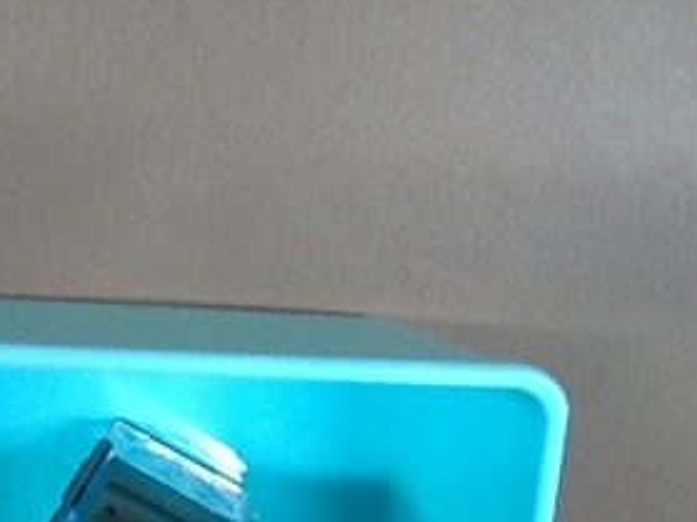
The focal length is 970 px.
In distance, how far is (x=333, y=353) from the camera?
151 mm

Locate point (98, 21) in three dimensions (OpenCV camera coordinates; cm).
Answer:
(-5.1, -4.9, 19.4)

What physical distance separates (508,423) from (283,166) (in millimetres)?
76

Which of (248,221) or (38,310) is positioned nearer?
(38,310)

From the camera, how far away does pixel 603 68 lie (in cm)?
21.7

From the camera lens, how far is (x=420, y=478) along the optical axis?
20.3cm

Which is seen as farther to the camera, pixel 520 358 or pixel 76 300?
pixel 520 358

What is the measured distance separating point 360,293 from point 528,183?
43mm

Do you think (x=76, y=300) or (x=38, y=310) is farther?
(x=76, y=300)

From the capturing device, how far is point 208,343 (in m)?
0.15

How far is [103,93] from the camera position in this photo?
19.6 cm

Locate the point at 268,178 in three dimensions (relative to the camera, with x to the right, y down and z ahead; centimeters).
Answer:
(-1.7, -1.7, 20.5)

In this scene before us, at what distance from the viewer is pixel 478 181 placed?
215mm

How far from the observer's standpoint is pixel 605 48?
0.709 feet

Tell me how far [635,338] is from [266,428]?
0.281ft

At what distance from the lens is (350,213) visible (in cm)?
21.0

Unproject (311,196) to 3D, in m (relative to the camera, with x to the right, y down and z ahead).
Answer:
(-0.008, -0.014, 0.208)

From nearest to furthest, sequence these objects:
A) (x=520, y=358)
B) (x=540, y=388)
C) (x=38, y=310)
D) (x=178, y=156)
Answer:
(x=540, y=388), (x=38, y=310), (x=178, y=156), (x=520, y=358)

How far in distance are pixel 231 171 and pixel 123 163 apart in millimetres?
22

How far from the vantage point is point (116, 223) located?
20.0cm

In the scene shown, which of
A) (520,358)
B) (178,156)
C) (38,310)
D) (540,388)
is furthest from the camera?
(520,358)

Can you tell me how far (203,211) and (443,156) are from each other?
0.172 feet

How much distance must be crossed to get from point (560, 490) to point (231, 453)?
0.08 m
